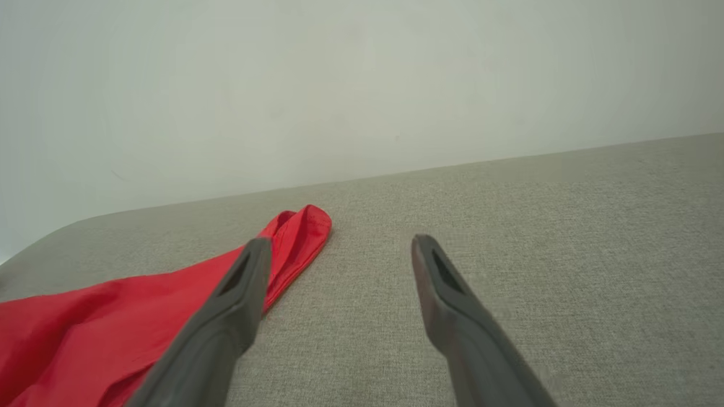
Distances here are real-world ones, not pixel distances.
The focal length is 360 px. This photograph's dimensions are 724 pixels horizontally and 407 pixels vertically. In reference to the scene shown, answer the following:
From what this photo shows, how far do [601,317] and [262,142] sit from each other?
52.0 centimetres

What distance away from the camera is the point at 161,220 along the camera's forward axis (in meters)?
0.431

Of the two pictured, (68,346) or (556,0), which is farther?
(556,0)

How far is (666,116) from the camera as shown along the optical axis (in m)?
0.466

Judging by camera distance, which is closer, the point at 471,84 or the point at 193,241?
the point at 193,241

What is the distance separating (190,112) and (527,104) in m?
0.521

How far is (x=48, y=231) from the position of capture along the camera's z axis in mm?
784

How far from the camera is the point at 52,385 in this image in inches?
7.98

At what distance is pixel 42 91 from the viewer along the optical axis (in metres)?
0.612

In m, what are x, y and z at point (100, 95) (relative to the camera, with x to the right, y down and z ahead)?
(-0.453, -0.188, 0.596)

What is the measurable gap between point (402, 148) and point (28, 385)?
0.483 m

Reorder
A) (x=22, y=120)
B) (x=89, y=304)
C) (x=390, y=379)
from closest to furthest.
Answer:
(x=390, y=379), (x=89, y=304), (x=22, y=120)

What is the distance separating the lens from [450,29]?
1.525 ft

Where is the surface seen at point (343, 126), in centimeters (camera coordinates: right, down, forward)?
(-2.8, -11.9, 55.2)

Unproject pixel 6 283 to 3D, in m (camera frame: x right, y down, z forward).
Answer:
(-0.410, 0.093, 0.381)

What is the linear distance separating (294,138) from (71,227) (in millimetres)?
370

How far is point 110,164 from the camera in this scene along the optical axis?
2.176ft

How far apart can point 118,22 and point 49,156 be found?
347 mm

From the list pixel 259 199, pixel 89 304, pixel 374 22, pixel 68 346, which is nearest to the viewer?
pixel 68 346

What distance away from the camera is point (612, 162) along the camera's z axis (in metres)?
0.331

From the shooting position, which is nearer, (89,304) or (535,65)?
(89,304)

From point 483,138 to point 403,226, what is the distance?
291 millimetres

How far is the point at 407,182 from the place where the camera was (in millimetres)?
381
